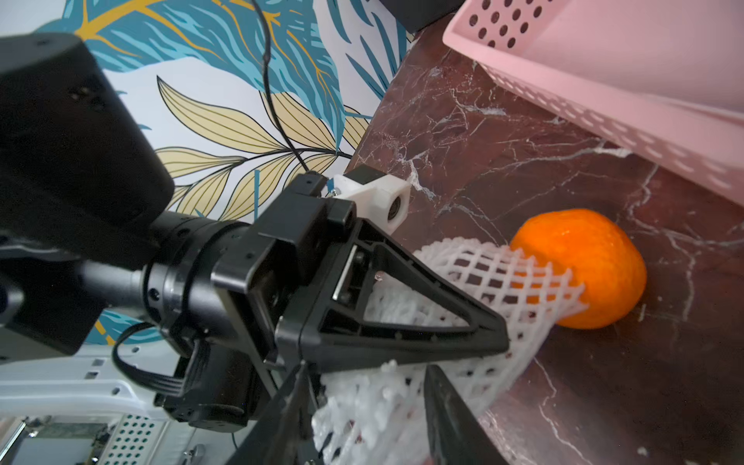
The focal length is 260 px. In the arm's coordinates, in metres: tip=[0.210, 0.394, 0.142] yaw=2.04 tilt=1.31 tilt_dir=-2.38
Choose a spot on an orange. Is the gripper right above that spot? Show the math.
Orange: pixel (577, 239)
Where the gripper would land: (366, 378)
Error right in the picture: about 0.072 m
Error up in the picture: about 0.064 m
Picture right, in the arm's axes = (cos(yaw), sin(yaw)) = (cos(2.04), sin(2.04)) = (-0.452, 0.892)
Picture up, in the arm's axes = (-sin(yaw), cos(yaw)) = (-0.892, -0.452)
Move = error right * picture right + error up * picture up = 0.072 * (-0.452, 0.892) + 0.064 * (-0.892, -0.452) = (-0.090, 0.035) m
New position = tip + move = (0.210, 0.394) + (-0.090, 0.035) = (0.120, 0.429) m
Length of the move = sqrt((-0.090)^2 + 0.035^2) = 0.097 m
Lined up (within 0.02 m)? 0.097 >= 0.02, so no
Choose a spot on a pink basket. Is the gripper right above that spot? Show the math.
Pink basket: pixel (634, 68)
Where the gripper would land: (366, 378)
Error right in the picture: about 0.153 m
Error up in the picture: about 0.179 m
Picture right, in the arm's axes = (cos(yaw), sin(yaw)) = (cos(2.04), sin(2.04)) = (-0.452, 0.892)
Picture up, in the arm's axes = (-sin(yaw), cos(yaw)) = (-0.892, -0.452)
Move = error right * picture right + error up * picture up = 0.153 * (-0.452, 0.892) + 0.179 * (-0.892, -0.452) = (-0.229, 0.056) m
New position = tip + move = (0.210, 0.394) + (-0.229, 0.056) = (-0.019, 0.450) m
Length of the move = sqrt((-0.229)^2 + 0.056^2) = 0.236 m
Lined up (within 0.02 m)? 0.236 >= 0.02, so no
